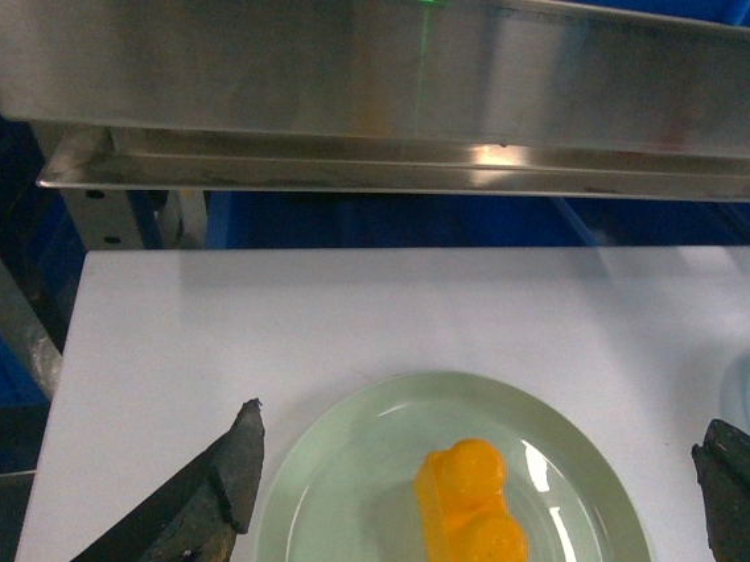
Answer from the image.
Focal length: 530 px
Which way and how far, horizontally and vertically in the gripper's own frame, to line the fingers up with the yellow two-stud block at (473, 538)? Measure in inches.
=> right: 0.3, down: 4.0
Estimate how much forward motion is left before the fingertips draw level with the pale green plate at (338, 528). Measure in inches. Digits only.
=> 3.6
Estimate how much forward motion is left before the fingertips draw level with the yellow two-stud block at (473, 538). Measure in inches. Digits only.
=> 2.3
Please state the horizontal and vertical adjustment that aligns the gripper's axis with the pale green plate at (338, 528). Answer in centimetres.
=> left: 5.0, down: 13.4
